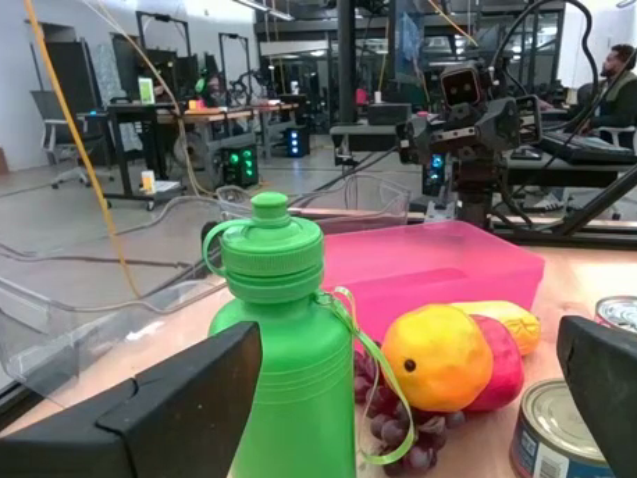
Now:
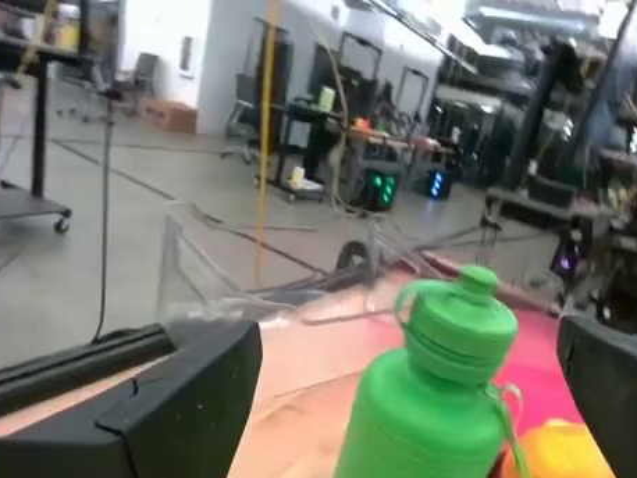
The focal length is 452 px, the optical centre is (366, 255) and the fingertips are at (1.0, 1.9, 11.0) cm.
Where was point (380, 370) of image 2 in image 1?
[222, 322]
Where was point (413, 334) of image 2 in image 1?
[230, 276]
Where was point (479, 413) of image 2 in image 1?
[319, 321]
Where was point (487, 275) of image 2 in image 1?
[275, 198]
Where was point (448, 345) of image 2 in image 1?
[263, 272]
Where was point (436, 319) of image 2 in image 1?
[242, 254]
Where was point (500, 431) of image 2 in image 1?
[343, 329]
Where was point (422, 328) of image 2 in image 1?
[234, 267]
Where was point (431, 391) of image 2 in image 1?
[268, 319]
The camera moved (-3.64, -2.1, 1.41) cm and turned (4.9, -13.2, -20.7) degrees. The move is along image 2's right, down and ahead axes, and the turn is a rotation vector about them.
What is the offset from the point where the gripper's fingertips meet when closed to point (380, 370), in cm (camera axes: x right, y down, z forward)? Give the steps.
In image 1: (222, 322)
Lens distortion: small
Without the rotation = (222, 322) rotated by (-4.9, 13.2, 20.7) degrees = (307, 322)
Shift in x = 307 - 380 = -73 px
Pixels from centre = 307 - 366 = -59 px
Depth = (focal length * move right - pixels from centre * move ahead) / shift = (452 * (-3.64) - (-59) * 1.41) / (-73) = (-1645.28 - (-83.19)) / (-73) = -1562.09 / (-73) = 21.4 cm
Right of the camera = (x - centre x) * depth / focal length = (380 - 366) * 21.4 / 452 = 0.7 cm
Down from the camera = (y - centre y) * depth / focal length = (370 - 255) * 21.4 / 452 = 5.4 cm
From the fingertips = (right, down, depth) - fingertips = (0.7, 5.4, 21.4) - (1.0, 1.9, 11.0) = (-0.3, 3.5, 10.4) cm
Would the fingertips close on that exact spot? no
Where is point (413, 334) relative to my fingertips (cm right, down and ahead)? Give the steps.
In image 1: (230, 276)
Lens distortion: small
Without the rotation = (230, 276) rotated by (-4.9, 13.2, 20.7) degrees = (330, 283)
Shift in x = 330 - 413 = -83 px
Pixels from centre = 330 - 366 = -36 px
Depth = (focal length * move right - pixels from centre * move ahead) / shift = (452 * (-3.64) - (-36) * 1.41) / (-83) = (-1645.28 - (-50.76)) / (-83) = -1594.52 / (-83) = 19.2 cm
Right of the camera = (x - centre x) * depth / focal length = (413 - 366) * 19.2 / 452 = 2.0 cm
Down from the camera = (y - centre y) * depth / focal length = (334 - 255) * 19.2 / 452 = 3.4 cm
From the fingertips = (right, down, depth) - fingertips = (2.0, 3.4, 19.2) - (1.0, 1.9, 11.0) = (1.0, 1.5, 8.2) cm
Would the fingertips close on that exact spot? no
